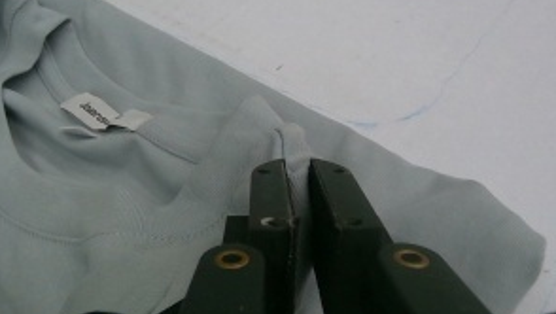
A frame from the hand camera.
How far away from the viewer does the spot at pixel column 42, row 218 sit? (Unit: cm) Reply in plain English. Looking through the camera, the spot at pixel column 42, row 218 is about 15.8 centimeters away.
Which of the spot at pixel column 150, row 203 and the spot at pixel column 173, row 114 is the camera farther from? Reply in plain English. Comparing the spot at pixel column 173, row 114 and the spot at pixel column 150, row 203, the more distant object is the spot at pixel column 173, row 114.
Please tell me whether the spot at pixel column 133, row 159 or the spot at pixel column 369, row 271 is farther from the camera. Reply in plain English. Given the spot at pixel column 133, row 159 and the spot at pixel column 369, row 271, the farther one from the lens is the spot at pixel column 133, row 159.
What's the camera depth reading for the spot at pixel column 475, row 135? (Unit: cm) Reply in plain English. The spot at pixel column 475, row 135 lies at roughly 18.3 centimeters from the camera.
